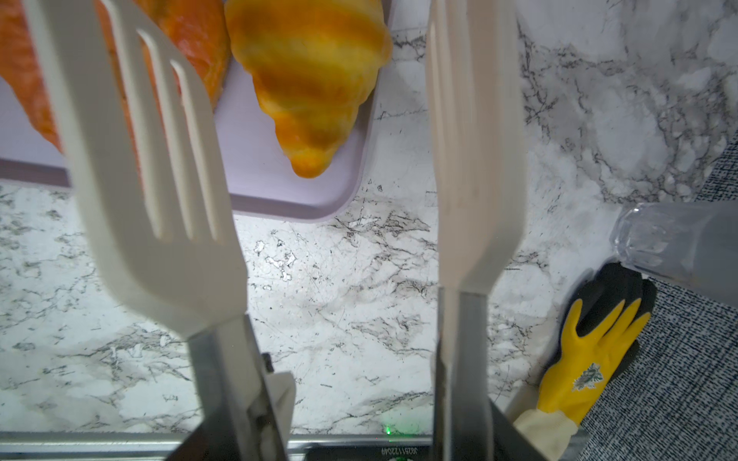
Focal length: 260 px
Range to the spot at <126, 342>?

The depth of the spot at <126, 342> is 185 mm.

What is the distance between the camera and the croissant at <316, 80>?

The z-distance from the camera to the croissant at <316, 80> is 125 mm.

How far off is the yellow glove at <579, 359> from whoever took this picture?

The yellow glove at <579, 359> is at a depth of 266 mm.

